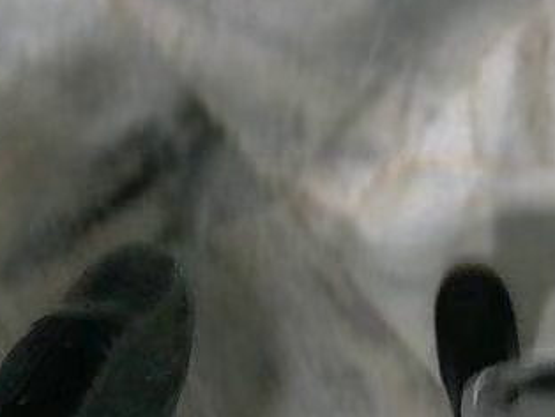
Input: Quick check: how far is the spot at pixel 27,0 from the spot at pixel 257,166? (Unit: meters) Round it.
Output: 0.27
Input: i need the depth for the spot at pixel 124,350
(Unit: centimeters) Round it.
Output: 8
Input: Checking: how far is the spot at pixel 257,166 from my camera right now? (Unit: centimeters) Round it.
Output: 66
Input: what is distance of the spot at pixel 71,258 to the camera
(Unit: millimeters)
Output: 706
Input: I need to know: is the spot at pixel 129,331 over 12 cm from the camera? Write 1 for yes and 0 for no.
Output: 0
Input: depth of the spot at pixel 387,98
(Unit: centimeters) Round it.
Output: 63
